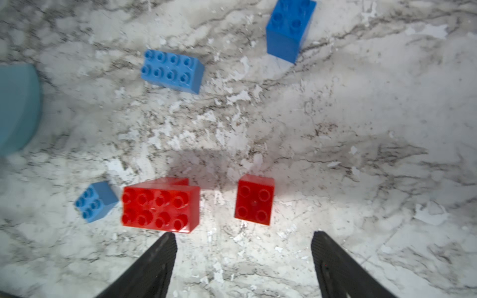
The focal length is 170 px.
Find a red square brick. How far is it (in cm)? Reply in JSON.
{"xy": [254, 199], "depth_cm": 14.0}
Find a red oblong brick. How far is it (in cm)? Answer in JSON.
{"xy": [159, 207], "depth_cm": 13.6}
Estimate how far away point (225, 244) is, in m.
0.18
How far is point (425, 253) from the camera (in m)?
0.15
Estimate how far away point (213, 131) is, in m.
0.19
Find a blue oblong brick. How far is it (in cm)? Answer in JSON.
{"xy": [172, 70], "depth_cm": 17.5}
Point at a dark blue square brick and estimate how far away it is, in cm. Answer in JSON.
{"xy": [290, 28], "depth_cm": 13.7}
